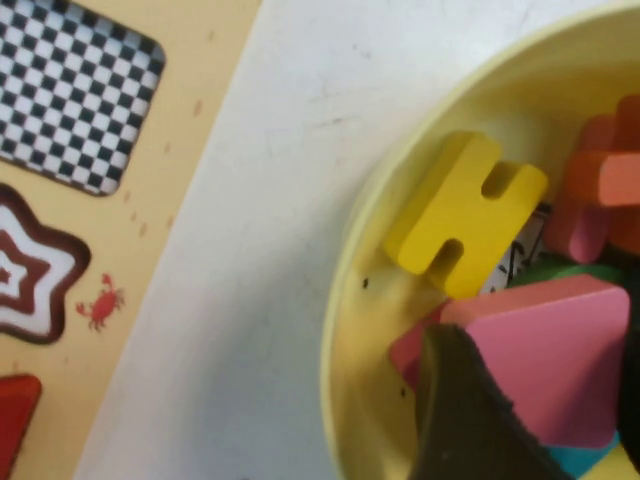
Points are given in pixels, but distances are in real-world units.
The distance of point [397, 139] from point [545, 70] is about 3.4 cm.
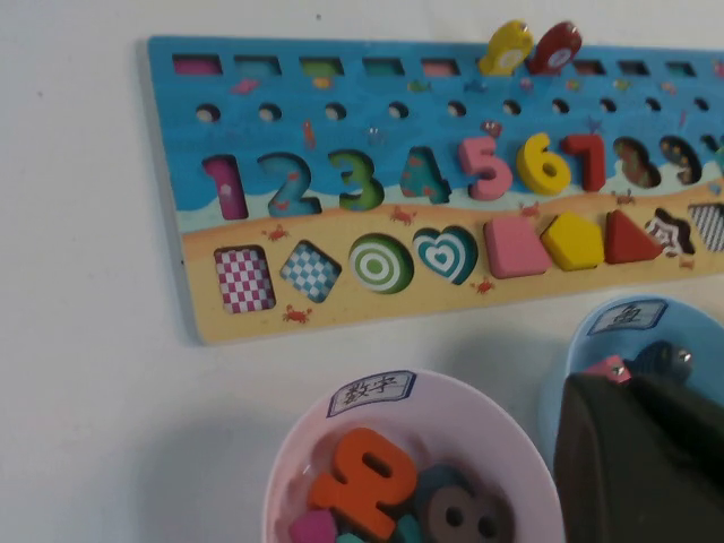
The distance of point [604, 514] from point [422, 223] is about 29.6 cm.
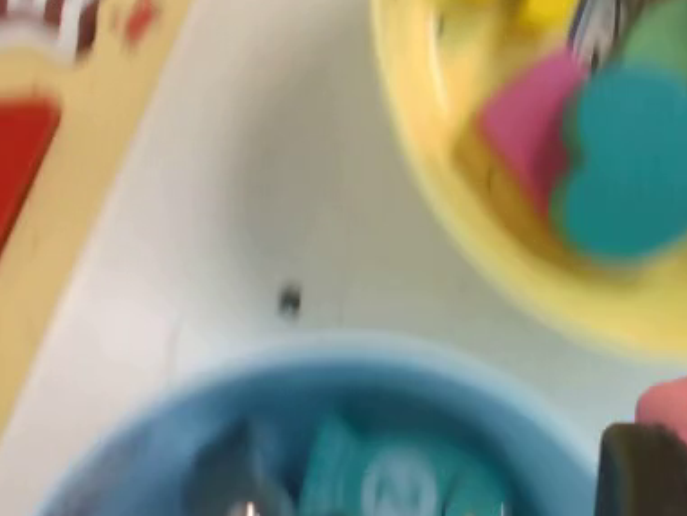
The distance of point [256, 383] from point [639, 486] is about 10.4 cm.
